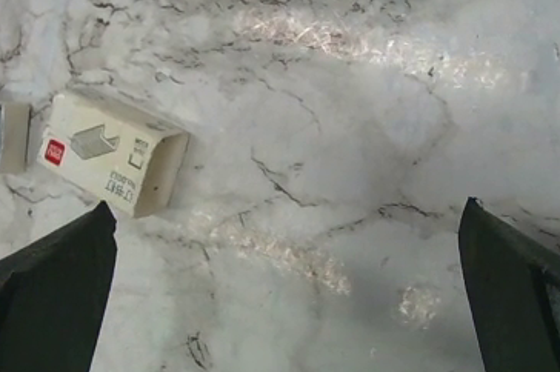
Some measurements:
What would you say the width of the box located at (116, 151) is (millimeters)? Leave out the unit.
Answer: 35
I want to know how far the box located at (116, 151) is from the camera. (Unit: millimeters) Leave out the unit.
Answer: 215
